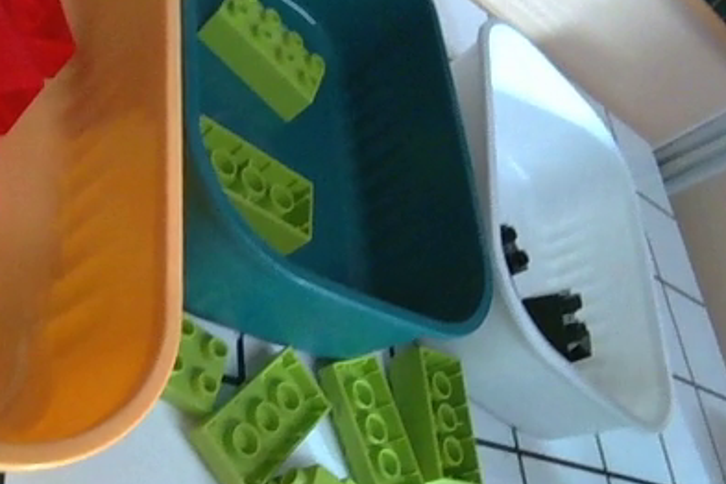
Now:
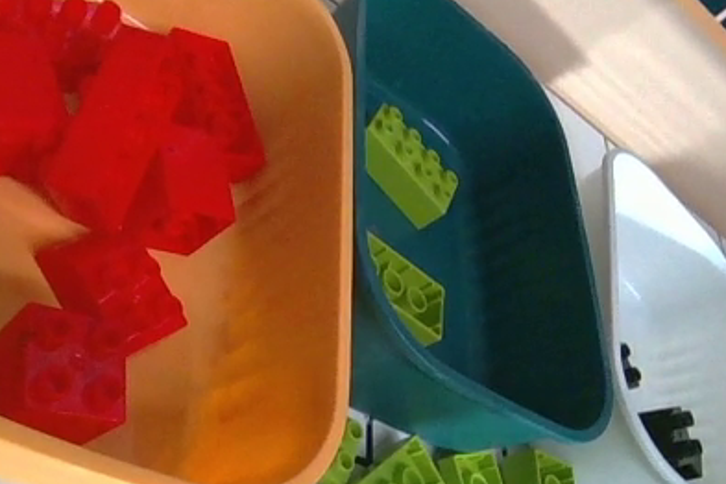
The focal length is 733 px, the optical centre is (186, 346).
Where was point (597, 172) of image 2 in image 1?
[474, 47]
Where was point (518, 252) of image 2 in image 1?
[392, 138]
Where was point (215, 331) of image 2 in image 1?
[45, 254]
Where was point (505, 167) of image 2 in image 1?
[375, 46]
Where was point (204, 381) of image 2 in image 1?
[35, 312]
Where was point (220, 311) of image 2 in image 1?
[51, 230]
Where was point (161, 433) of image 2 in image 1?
out of view
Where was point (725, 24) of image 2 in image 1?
out of view
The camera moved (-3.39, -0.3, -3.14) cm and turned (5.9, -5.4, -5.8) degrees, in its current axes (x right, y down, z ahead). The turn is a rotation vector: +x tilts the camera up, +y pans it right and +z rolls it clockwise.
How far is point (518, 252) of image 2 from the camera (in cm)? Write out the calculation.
Same point in image 1: (392, 138)
Lens distortion: small
Corrected for the turn = (392, 138) rotated by (-5.9, 5.4, 5.8) degrees = (480, 237)
Shift in x = 480 - 518 = -38 px
Pixels from centre = 480 - 186 = 294 px
Depth = (focal length * move right - pixels from centre * move ahead) / shift = (733 * (-3.39) - 294 * (-3.14)) / (-38) = (-2484.87 - (-923.16)) / (-38) = -1561.71 / (-38) = 41.1 cm
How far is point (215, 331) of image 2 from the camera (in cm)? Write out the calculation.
Same point in image 1: (45, 254)
Lens distortion: small
Corrected for the turn = (45, 254) rotated by (-5.9, 5.4, 5.8) degrees = (122, 321)
Shift in x = 122 - 215 = -93 px
Pixels from centre = 122 - 186 = -64 px
Depth = (focal length * move right - pixels from centre * move ahead) / shift = (733 * (-3.39) - (-64) * (-3.14)) / (-93) = (-2484.87 - 200.96) / (-93) = -2685.83 / (-93) = 28.9 cm
